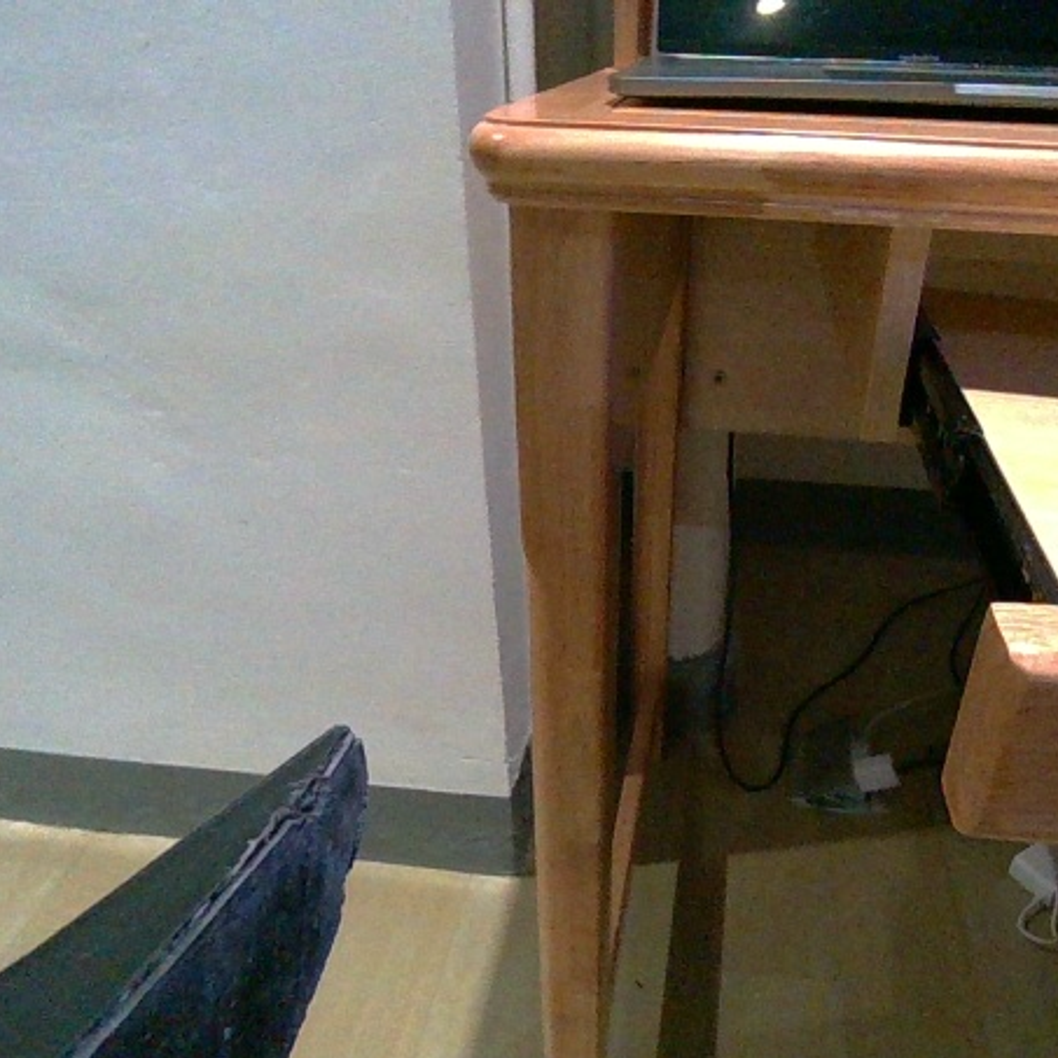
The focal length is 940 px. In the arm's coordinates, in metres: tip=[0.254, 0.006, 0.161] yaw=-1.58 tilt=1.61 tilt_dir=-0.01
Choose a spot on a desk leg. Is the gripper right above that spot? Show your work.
Desk leg: pixel (571, 701)
Going straight down, the gripper lands at: (706, 1038)
Gap right in the image ≈ -0.039 m
Gap up in the image ≈ 0.275 m
Image right, in the arm's axes = (cos(yaw), sin(yaw)) = (cos(-1.58), sin(-1.58)) = (-0.009, -1.000)
Image up, in the arm's axes = (-sin(yaw), cos(yaw)) = (1.000, -0.009)
Move = gap right · image right + gap up · image up = -0.039 · (-0.009, -1.000) + 0.275 · (1.000, -0.009) = (0.275, 0.037) m
Goal = tip + move = (0.254, 0.006) + (0.275, 0.037) = (0.529, 0.043) m
Distance to move = √(0.275² + 0.037²) = 0.277 m
Lined up (within 0.02 m)? 0.277 ≥ 0.02, so no
